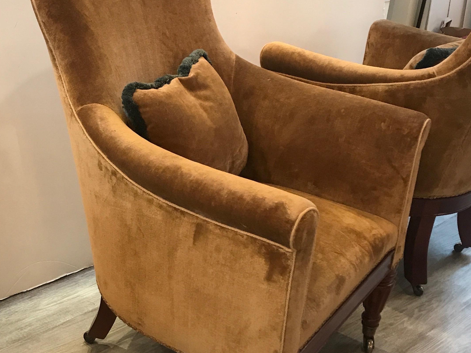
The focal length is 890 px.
The camera sees the velvet arm rest located at 194,252 at a depth of 1.6 m.
Looking through the camera, the chair seat cushion located at 340,257 is about 1.8 m away.
